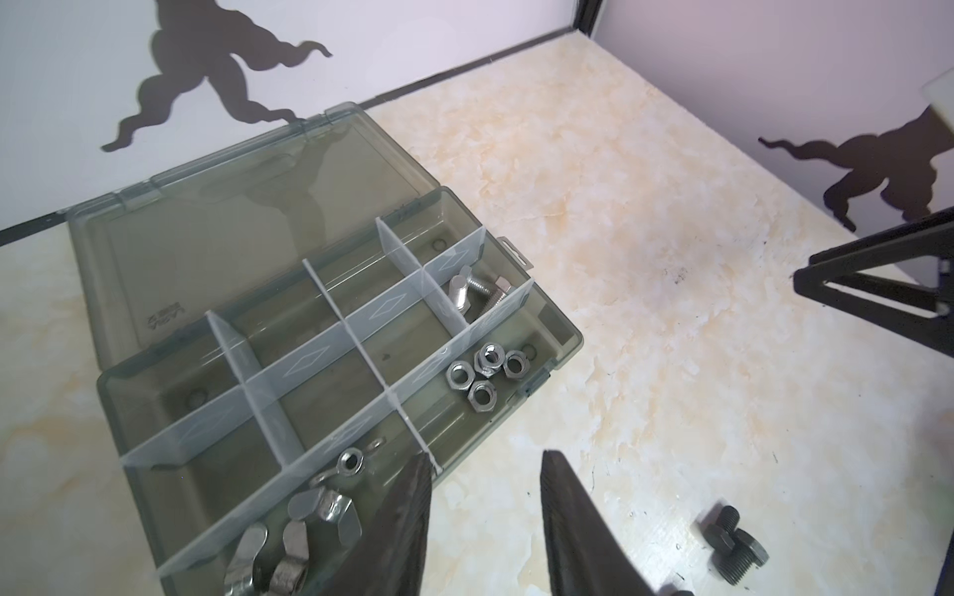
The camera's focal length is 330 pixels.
**Question:** Need the left-right offset of the black screw @ (x=717, y=532) wrt the fingertips. [mm] Roughly is fine.
**Answer:** Best guess: 183 mm to the right.

**Question:** remaining TCP advance to the thin divider @ (x=270, y=414)? [mm] Roughly is fine.
**Answer:** I'd say 108 mm.

**Question:** How far to the left or right of where the gripper is pointing is the thin divider @ (x=270, y=414)? [mm] Roughly is fine.
**Answer:** Maybe 144 mm to the left.

**Question:** In the gripper frame, where vertically is the black screw @ (x=717, y=532) compared with the gripper's line of pointing? [mm] Roughly is fine.
**Answer:** Go 185 mm down.

**Question:** Going 49 mm along the direction the fingers point: short of the black screw @ (x=717, y=532) still? Write 1 for yes and 0 for no.
**Answer:** 1

